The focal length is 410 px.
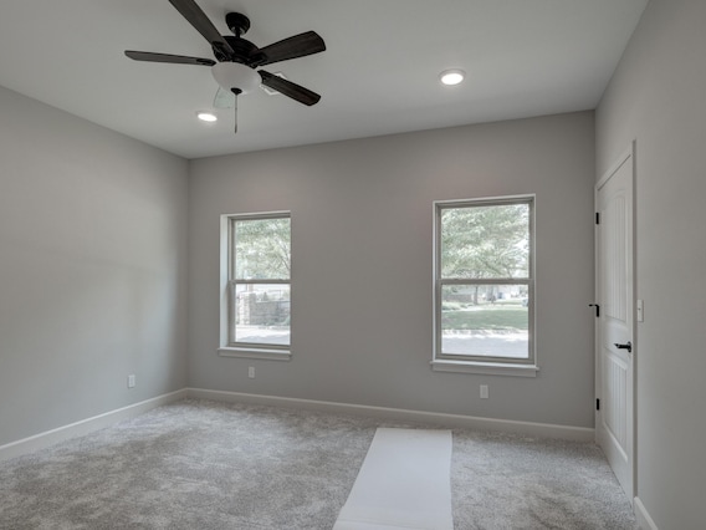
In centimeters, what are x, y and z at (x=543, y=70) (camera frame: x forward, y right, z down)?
(271, 127, -130)

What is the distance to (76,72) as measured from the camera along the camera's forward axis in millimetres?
2845

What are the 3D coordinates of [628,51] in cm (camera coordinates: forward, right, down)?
(238, 162, -126)

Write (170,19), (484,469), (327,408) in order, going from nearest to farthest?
(170,19) < (484,469) < (327,408)

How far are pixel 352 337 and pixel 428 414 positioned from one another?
0.99 metres

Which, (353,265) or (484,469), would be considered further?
(353,265)

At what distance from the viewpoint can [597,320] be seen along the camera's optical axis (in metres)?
3.22

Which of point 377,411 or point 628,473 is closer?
point 628,473

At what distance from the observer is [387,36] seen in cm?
237

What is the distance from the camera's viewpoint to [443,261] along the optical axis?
3840 mm

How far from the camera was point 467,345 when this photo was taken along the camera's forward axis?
3.75 meters

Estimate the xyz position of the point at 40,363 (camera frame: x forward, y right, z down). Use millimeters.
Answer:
(3320, -2449, 776)

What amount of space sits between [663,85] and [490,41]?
3.12 ft

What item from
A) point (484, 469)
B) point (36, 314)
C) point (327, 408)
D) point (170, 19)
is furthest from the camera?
point (327, 408)

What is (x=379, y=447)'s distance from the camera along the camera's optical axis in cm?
320

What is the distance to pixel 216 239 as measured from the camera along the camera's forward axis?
4652mm

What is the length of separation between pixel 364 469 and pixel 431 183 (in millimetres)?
2440

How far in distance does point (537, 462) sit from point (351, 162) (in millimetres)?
3012

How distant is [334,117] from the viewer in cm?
356

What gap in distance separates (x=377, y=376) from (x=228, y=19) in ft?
10.0

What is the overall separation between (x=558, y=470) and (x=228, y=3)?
11.3ft

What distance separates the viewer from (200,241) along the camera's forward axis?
15.5 feet

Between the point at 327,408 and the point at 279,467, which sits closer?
the point at 279,467
